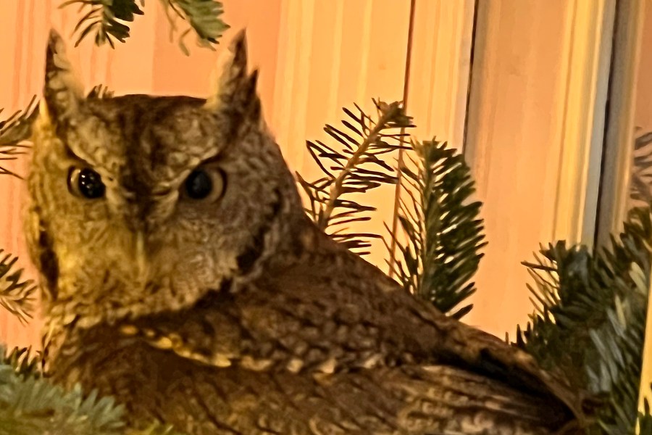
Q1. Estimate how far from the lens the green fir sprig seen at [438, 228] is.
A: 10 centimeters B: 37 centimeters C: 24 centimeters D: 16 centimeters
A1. B

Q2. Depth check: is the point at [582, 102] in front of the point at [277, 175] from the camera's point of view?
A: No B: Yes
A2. A

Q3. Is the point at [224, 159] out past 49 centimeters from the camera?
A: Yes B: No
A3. B

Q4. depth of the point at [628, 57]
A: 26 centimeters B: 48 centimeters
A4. B

